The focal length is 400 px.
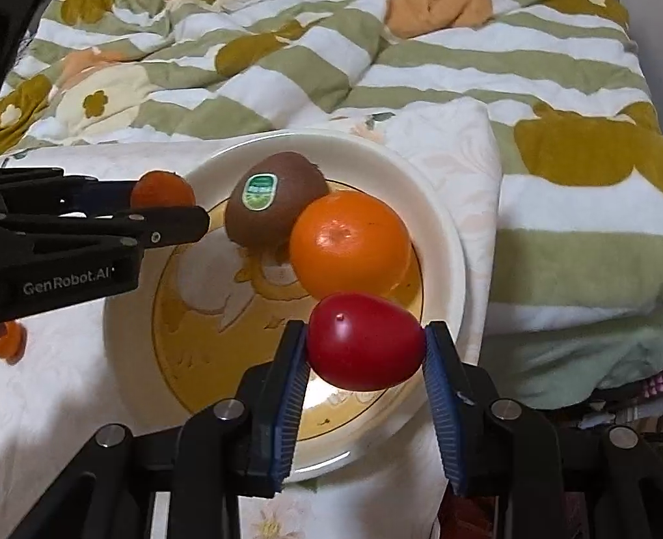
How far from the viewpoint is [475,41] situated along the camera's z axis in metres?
0.58

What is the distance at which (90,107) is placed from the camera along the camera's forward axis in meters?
0.69

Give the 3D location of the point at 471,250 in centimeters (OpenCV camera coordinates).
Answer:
(7.5, -1.0, 20.6)

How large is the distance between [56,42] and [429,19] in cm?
107.9

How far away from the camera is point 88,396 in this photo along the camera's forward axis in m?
0.22

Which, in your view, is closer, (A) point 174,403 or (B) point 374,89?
(A) point 174,403

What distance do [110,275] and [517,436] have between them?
0.410ft

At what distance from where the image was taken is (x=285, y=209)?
0.20 m

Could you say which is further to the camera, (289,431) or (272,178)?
(272,178)

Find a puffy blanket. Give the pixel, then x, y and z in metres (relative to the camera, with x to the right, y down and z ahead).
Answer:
[337,50], at (0.005, -0.347, 0.568)

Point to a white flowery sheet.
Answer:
[428,161]

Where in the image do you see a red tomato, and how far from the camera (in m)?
[366, 341], 0.107 m

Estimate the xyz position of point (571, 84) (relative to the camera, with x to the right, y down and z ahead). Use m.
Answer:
(0.369, -0.281, 0.485)

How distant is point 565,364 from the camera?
1.409 feet

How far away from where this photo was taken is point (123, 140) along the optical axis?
625 millimetres

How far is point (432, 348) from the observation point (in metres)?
0.11

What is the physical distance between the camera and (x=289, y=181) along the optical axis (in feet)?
0.68

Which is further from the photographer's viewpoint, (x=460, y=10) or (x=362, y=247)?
(x=460, y=10)

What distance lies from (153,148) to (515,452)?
14.28 inches

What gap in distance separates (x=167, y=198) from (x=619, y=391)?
2.251ft
